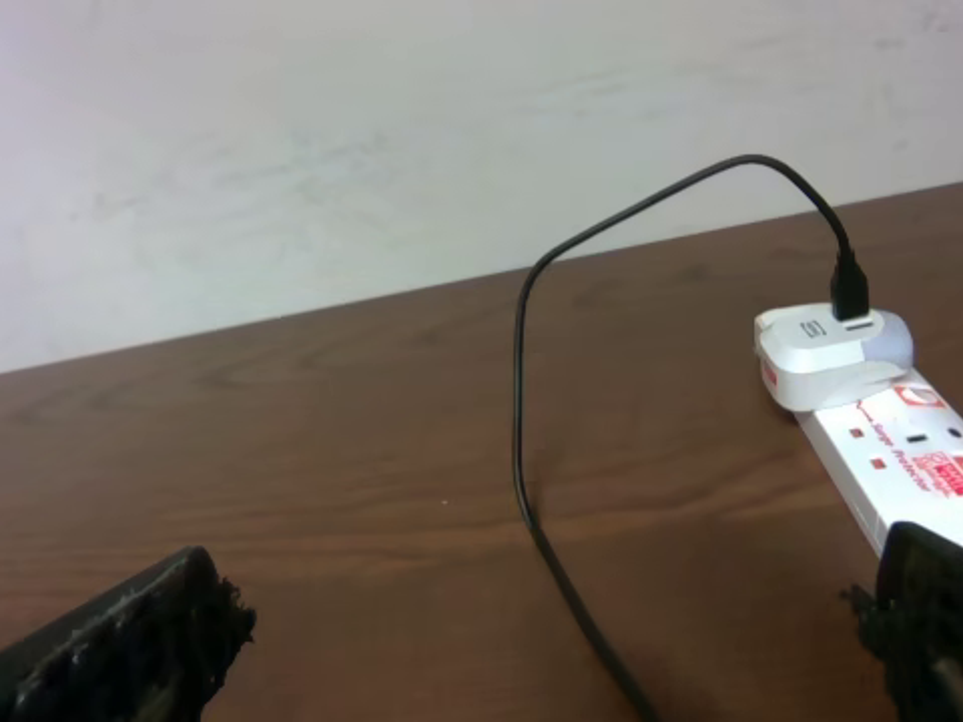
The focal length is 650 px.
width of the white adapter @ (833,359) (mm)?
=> 71 millimetres
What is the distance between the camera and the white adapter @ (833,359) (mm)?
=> 315 millimetres
